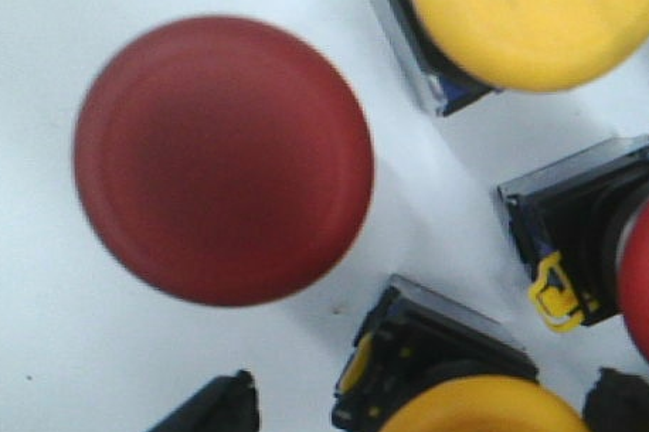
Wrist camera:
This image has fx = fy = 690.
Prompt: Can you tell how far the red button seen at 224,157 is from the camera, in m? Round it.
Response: It's roughly 0.09 m from the lens.

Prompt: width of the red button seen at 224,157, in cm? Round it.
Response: It measures about 4 cm.

